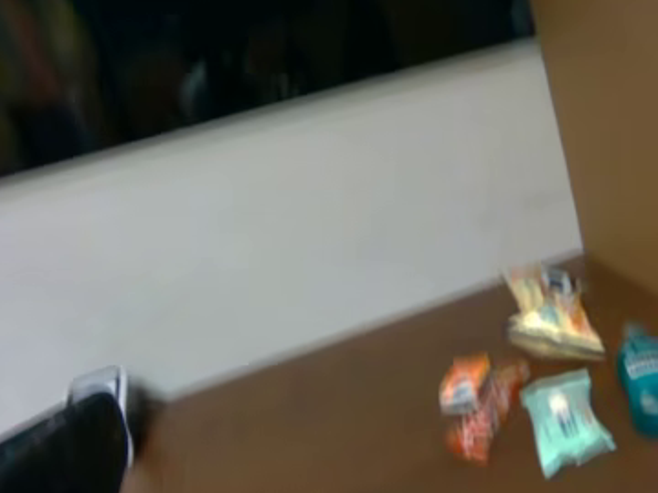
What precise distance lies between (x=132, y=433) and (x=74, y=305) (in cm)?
20.1

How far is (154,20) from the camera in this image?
863 mm

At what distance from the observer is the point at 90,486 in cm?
9.0

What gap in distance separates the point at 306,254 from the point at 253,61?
0.303 meters

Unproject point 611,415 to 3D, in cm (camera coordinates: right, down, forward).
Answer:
(31.7, 19.1, 63.3)

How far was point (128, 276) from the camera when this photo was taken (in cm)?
91.7

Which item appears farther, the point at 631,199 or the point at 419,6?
the point at 419,6

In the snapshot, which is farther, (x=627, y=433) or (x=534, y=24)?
(x=534, y=24)

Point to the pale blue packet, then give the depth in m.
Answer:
(565, 419), 0.610 m

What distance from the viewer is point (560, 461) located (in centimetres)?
59.1

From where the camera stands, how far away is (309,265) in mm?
953

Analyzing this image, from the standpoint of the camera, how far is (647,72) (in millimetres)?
663

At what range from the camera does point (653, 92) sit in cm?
66.7

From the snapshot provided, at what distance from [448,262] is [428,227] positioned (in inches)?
2.89

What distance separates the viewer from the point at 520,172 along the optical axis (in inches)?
37.84

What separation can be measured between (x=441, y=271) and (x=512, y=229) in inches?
5.68

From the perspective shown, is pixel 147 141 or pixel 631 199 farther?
pixel 147 141

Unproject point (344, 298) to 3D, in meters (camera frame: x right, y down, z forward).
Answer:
(0.029, 0.084, 0.979)
